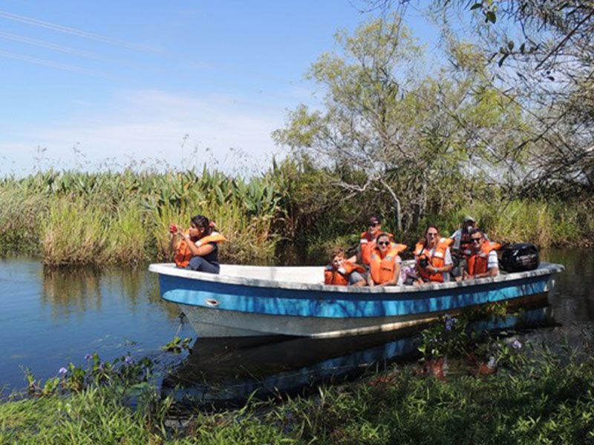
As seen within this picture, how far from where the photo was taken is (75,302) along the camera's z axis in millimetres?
11211

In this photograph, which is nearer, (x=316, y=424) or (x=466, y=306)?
(x=316, y=424)

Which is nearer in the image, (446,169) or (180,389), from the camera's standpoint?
(180,389)

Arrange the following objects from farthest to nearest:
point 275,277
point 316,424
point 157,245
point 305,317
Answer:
point 157,245, point 275,277, point 305,317, point 316,424

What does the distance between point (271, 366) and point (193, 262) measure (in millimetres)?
1858

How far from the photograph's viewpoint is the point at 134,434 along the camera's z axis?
15.2 feet

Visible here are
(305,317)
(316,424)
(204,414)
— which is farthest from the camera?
(305,317)

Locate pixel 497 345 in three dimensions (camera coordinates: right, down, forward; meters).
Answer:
(2.48, 1.53, 8.02)

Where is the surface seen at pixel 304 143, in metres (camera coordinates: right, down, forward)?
(0.20, -2.25, 18.47)

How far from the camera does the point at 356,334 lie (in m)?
9.30

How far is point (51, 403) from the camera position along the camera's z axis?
18.3 feet

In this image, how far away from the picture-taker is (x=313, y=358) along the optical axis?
27.0 feet

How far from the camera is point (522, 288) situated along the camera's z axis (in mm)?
10992

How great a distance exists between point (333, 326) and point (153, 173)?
463 inches

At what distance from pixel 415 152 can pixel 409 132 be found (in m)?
0.58

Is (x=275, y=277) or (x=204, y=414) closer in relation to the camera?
(x=204, y=414)

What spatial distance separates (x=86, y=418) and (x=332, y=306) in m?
4.39

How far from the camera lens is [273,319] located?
8.68 m

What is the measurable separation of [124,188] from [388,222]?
7.70 m

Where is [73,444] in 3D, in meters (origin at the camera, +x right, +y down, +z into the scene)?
(-1.51, 1.51, 4.40)

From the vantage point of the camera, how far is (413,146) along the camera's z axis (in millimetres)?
16828

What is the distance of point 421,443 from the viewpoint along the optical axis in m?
4.46

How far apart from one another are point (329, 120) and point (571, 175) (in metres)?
12.6
